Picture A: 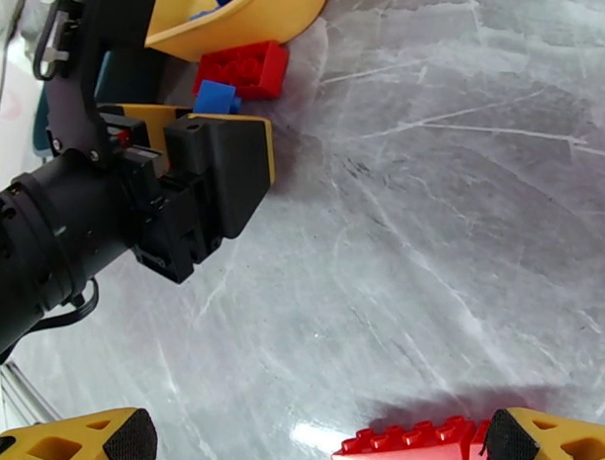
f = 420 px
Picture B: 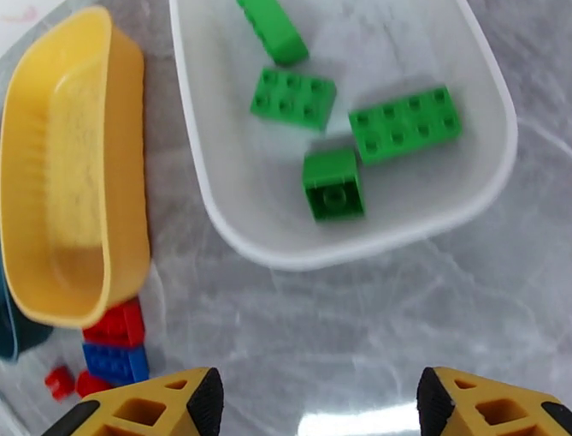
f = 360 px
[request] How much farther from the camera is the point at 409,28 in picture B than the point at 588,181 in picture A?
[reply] 5.7 cm.
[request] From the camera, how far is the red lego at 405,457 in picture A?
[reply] 15.5 cm.
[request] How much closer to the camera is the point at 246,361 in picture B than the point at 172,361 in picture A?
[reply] 3.7 cm.
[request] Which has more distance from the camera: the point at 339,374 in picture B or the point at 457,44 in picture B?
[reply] The point at 339,374 in picture B.
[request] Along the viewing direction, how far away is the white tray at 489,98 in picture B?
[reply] 15.4 cm.
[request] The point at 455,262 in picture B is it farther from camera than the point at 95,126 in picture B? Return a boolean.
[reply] False
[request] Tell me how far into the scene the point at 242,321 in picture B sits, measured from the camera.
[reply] 24.9 cm.
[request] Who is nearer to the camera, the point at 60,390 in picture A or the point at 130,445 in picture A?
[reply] The point at 130,445 in picture A.
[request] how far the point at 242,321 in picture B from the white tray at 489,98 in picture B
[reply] 21.2 cm.
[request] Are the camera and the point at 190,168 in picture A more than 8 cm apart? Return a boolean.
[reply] True
